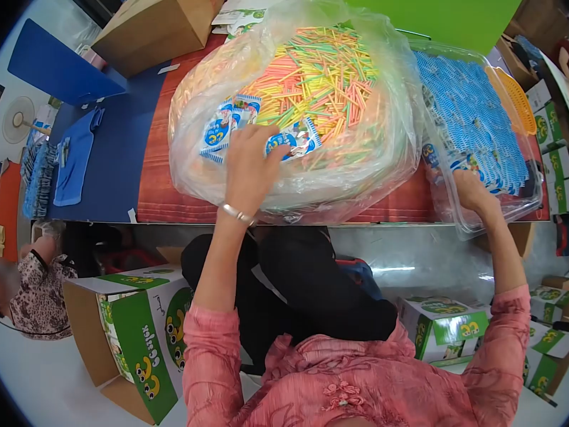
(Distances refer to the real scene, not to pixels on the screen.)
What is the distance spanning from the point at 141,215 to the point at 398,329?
69.5 cm

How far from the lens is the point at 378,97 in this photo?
0.319m

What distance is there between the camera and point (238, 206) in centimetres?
27.0

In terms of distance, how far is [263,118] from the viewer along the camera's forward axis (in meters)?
0.377

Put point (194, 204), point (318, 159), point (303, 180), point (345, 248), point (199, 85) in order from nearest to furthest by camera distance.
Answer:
1. point (303, 180)
2. point (318, 159)
3. point (199, 85)
4. point (194, 204)
5. point (345, 248)

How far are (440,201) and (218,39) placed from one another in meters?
0.796

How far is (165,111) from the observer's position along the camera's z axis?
0.533 meters

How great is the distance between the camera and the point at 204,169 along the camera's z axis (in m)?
0.383

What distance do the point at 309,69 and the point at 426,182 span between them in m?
0.356

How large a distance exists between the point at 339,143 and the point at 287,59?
22.2cm

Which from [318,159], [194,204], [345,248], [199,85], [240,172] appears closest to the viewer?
[240,172]

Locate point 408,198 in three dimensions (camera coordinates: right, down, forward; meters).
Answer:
(0.270, -0.033, 0.428)

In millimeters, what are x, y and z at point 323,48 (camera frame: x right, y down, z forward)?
(81, -366, 381)

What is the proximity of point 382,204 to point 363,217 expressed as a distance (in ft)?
0.171

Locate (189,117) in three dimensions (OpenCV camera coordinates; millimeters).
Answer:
(-145, -145, 289)

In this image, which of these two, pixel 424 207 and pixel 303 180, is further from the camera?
pixel 424 207

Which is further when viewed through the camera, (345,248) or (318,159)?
(345,248)

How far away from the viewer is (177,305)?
450mm

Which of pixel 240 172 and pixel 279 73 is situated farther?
pixel 279 73

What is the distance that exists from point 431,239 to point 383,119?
0.863 meters

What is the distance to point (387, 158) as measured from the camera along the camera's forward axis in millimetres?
316

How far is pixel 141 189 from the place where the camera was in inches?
20.35

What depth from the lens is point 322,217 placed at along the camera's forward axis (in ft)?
1.276
